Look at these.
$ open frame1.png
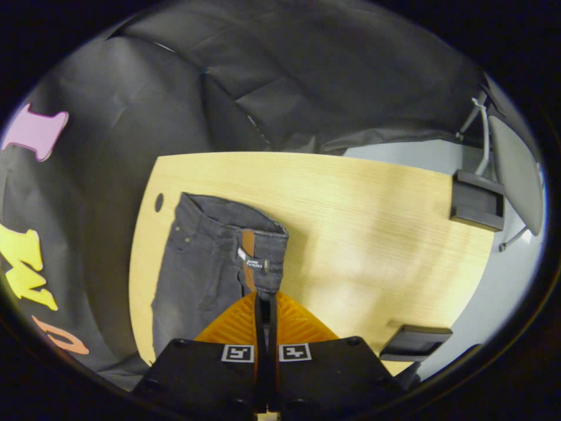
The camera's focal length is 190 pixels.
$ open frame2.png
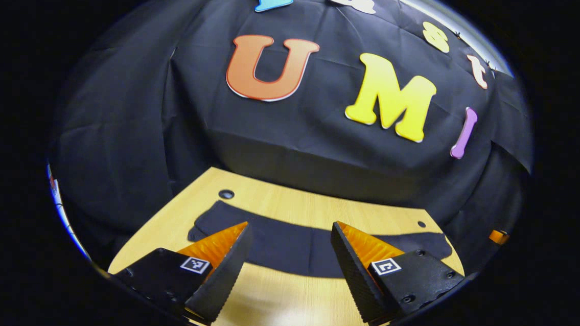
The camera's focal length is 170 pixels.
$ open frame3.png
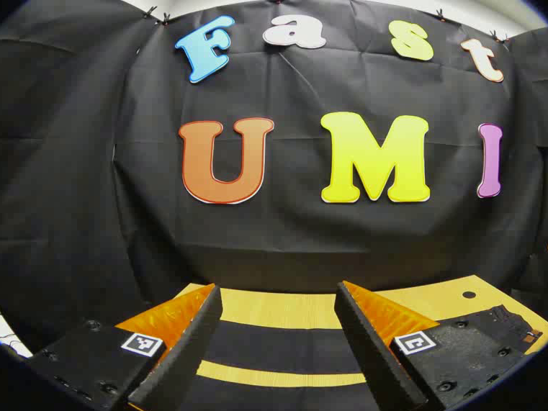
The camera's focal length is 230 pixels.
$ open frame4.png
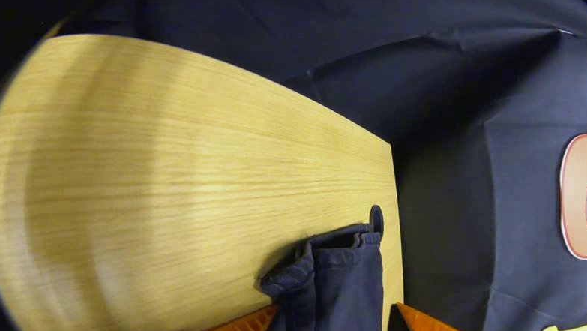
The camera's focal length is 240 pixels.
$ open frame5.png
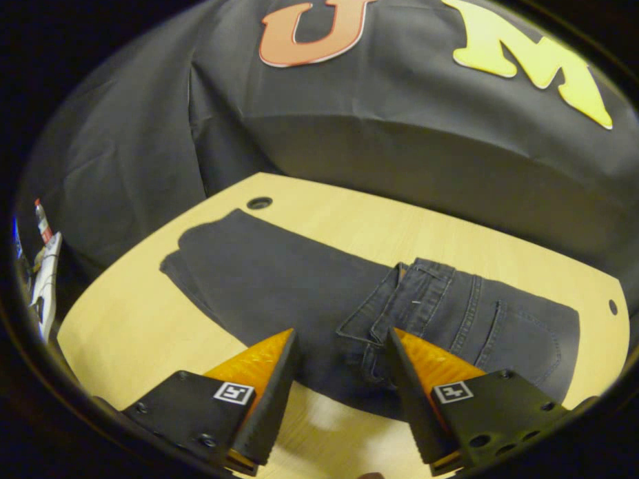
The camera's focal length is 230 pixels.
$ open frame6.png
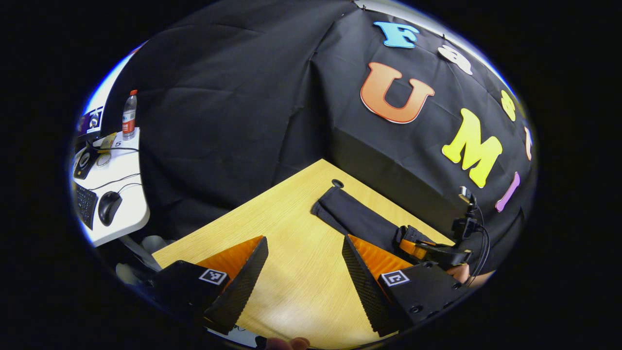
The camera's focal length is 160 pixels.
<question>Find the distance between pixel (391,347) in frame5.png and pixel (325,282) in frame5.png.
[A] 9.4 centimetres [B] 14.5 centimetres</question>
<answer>B</answer>
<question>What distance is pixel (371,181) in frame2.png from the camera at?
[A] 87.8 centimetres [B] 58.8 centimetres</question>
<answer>B</answer>
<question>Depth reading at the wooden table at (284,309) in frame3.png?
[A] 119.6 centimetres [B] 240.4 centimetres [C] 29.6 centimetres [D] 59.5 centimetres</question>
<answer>D</answer>
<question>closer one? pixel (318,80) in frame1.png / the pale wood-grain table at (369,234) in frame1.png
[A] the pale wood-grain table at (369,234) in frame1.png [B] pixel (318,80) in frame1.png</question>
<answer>A</answer>
